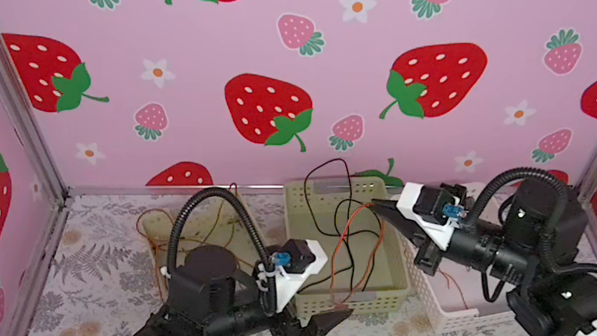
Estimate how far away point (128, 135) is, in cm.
115.5
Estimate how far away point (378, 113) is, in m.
1.125
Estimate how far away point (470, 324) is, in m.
0.988
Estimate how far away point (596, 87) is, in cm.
108.6
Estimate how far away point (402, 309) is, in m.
1.036
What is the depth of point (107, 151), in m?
1.186
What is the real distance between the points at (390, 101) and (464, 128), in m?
0.178
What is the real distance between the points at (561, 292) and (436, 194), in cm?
16.1
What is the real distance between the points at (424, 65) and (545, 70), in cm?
23.4
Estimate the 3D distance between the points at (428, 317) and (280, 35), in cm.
58.0
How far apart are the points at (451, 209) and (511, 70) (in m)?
0.642
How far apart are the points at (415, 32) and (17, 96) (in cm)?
75.0
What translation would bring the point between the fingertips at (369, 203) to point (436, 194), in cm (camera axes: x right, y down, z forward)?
4.7, 0.0, -13.2
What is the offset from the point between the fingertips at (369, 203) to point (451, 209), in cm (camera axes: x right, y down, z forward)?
6.3, 1.4, -12.7
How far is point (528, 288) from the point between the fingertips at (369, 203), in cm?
20.7
